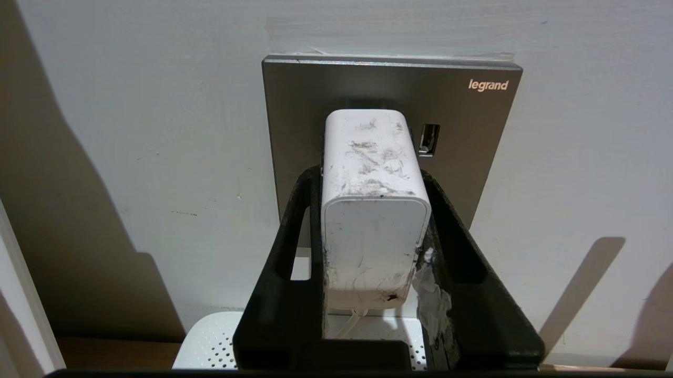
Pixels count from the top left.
Question: For the white router to have a larger x coordinate than the grey wall socket, which way must the x-axis increase across the image: left or right?
Answer: left

Question: Which way should the wrist shift in the image, right or left, to go from hovering above the white adapter to hovering above the white router?
Answer: left

Question: Which of the white router or the grey wall socket would a ball rolled straight from the camera at constant speed hit first, if aimed at each in turn?
Answer: the grey wall socket

Question: Which way should the grey wall socket slide to reach the farther side edge of the photo, left or right?
Answer: left

Question: Would the white router lead if the white router and the white adapter got reeled in toward the camera together?
Answer: no

